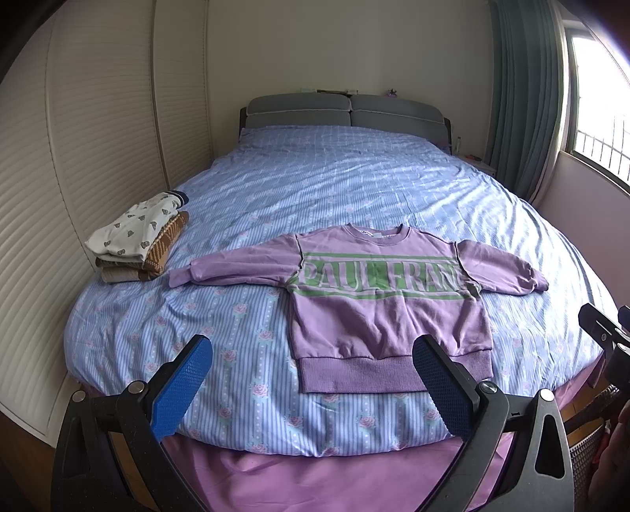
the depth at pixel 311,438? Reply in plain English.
The estimated depth of pixel 311,438 from the camera is 10.9 inches.
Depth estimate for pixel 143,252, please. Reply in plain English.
Pixel 143,252 is at a depth of 16.1 inches.
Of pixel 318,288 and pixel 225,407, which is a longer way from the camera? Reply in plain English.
Comparing pixel 318,288 with pixel 225,407, the object at greater depth is pixel 318,288.
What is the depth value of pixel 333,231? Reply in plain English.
Seen from the camera, pixel 333,231 lies at a depth of 22.0 inches.
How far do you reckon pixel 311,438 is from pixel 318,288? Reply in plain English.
distance from pixel 311,438 to pixel 318,288 is roughly 9.8 inches
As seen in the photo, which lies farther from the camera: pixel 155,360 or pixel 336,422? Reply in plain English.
For pixel 155,360 versus pixel 336,422, the deeper object is pixel 155,360.
